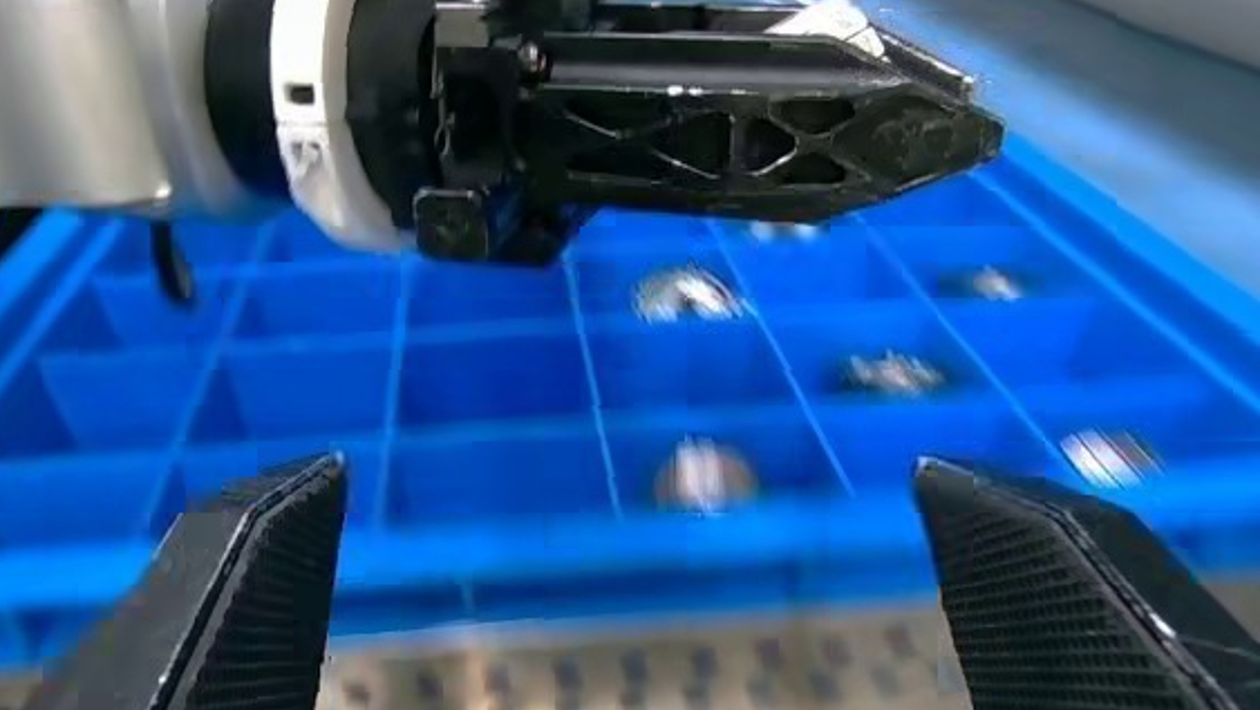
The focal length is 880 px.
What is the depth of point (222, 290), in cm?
29.3
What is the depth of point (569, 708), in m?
0.19
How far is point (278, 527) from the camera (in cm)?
8.0
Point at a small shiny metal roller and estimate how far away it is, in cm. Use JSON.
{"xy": [674, 294], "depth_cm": 28.3}
